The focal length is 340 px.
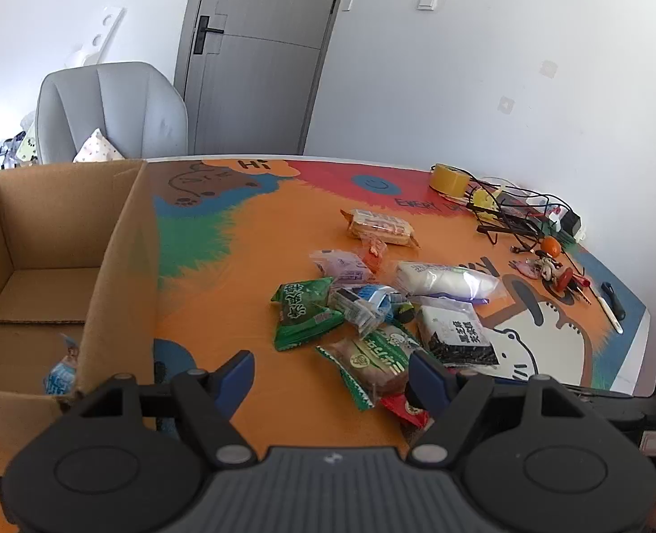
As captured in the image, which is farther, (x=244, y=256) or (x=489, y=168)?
(x=489, y=168)

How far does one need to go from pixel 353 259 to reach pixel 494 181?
0.832m

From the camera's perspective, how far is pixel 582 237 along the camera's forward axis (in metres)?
0.700

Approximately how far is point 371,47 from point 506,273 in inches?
58.00

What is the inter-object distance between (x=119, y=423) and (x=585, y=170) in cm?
101.7

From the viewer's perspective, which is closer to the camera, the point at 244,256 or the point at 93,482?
the point at 93,482

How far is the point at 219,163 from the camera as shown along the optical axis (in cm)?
52.1

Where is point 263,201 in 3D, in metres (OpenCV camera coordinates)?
(-0.085, -0.087, 0.434)

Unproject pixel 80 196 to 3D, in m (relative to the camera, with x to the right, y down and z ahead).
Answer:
(-0.194, -0.056, 0.206)

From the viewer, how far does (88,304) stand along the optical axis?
210mm

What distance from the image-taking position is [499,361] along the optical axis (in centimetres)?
27.4

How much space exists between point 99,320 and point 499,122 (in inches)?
44.69

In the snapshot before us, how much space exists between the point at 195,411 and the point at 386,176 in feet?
2.094

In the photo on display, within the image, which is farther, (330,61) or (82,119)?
(330,61)

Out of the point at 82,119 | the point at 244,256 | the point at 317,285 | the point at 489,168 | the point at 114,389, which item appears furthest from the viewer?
the point at 489,168

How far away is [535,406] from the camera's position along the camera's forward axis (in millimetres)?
70

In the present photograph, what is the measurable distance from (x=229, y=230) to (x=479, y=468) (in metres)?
0.343

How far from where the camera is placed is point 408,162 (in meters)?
1.304

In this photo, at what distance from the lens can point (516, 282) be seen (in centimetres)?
41.4

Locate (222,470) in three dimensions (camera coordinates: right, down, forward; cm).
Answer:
(-2.1, 3.9, 5.4)

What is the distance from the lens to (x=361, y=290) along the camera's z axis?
0.287 metres

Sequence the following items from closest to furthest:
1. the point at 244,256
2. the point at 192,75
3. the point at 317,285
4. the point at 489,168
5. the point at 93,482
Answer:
the point at 93,482
the point at 317,285
the point at 244,256
the point at 489,168
the point at 192,75

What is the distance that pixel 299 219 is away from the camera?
411 mm
